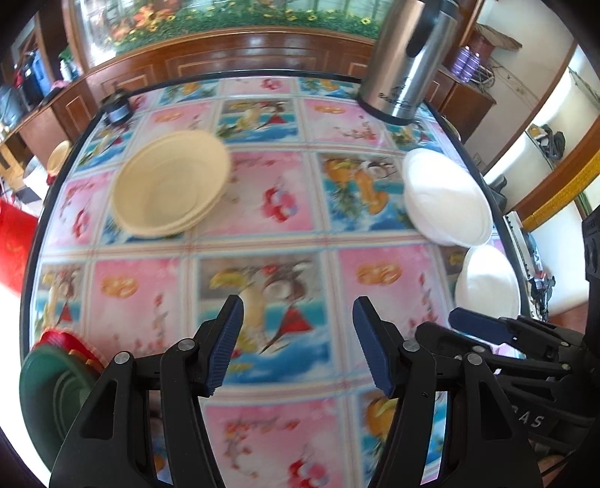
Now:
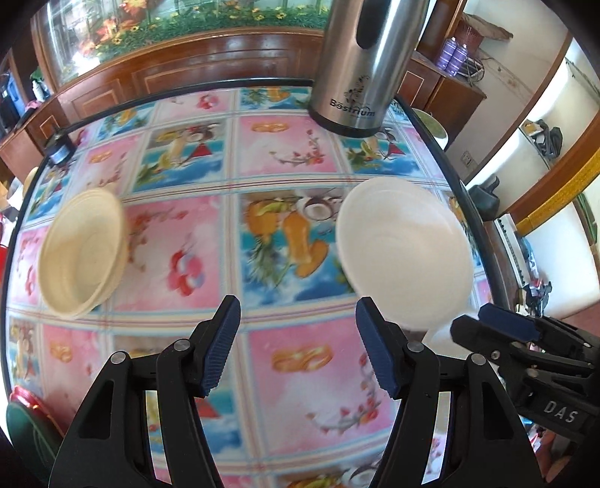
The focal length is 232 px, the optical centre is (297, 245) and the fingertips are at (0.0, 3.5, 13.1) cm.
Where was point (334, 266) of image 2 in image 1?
[394, 209]
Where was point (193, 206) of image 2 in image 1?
[279, 157]
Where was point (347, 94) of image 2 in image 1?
[393, 89]
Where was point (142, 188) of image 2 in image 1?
[225, 141]
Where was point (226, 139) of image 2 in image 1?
[296, 113]
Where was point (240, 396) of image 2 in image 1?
[331, 307]
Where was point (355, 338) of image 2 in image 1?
[415, 262]
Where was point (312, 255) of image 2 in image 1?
[378, 200]
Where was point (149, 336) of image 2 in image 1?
[244, 257]
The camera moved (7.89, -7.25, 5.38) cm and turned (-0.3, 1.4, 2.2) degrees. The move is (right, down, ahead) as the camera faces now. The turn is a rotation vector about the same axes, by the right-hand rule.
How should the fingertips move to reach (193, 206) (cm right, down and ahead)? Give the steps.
Match in image 1: (279, 157)
Lens distortion: too large to triangulate
Depth ≈ 23.3 cm
Right of the camera ≈ -11.4 cm
Down from the camera ≈ -4.3 cm
Offset = (right, down, depth) − fingertips = (-11.4, -4.3, 23.3) − (0.0, 3.5, 13.1) = (-11.4, -7.8, 10.2) cm
Would closing now pinch that exact spot? no
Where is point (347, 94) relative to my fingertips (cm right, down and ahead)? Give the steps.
Match in image 1: (393, 89)
Lens distortion: too large to triangulate
Depth ≈ 24.8 cm
Right of the camera ≈ 6.4 cm
Down from the camera ≈ -19.6 cm
Offset = (right, down, depth) − fingertips = (6.4, -19.6, 24.8) − (0.0, 3.5, 13.1) = (6.4, -23.1, 11.7) cm
Would closing now pinch that exact spot? no
